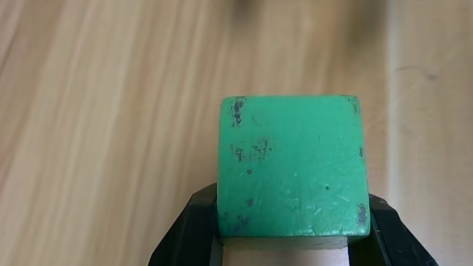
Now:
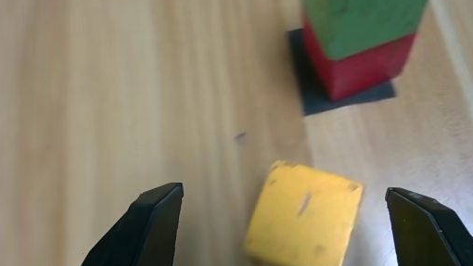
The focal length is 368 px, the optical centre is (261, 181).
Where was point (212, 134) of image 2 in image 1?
[140, 234]
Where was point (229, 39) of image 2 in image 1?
[188, 137]
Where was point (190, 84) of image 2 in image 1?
[137, 173]
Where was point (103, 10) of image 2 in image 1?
[81, 64]
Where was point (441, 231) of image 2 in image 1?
on the gripper
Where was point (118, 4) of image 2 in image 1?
[97, 62]
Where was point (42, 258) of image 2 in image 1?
out of view
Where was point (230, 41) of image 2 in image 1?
[188, 139]
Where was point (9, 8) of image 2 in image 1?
out of view
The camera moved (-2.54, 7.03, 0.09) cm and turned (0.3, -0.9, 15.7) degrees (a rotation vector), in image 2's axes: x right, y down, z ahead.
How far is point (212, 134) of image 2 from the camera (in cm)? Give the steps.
In image 1: (140, 234)
Lens distortion: small
Without the rotation = (140, 234) rotated by (-0.3, 0.9, -15.7) degrees = (165, 266)
Parallax in y = 266 - 134 = 132 px
Pixels from centre = 266 - 181 = 85 px
Depth = (focal length * move down - pixels from centre * move ahead) / parallax = (368 * 7.03 - 85 * 0.09) / 132 = (2587.04 - 7.65) / 132 = 2579.39 / 132 = 19.5 cm
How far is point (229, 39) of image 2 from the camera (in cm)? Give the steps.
In image 1: (188, 137)
Lens distortion: small
Without the rotation = (188, 137) rotated by (-0.3, 0.9, -15.7) degrees = (185, 160)
Parallax in y = 160 - 39 = 121 px
Pixels from centre = 160 - 181 = -21 px
Depth = (focal length * move down - pixels from centre * move ahead) / parallax = (368 * 7.03 - (-21) * 0.09) / 121 = (2587.04 - (-1.89)) / 121 = 2588.93 / 121 = 21.4 cm
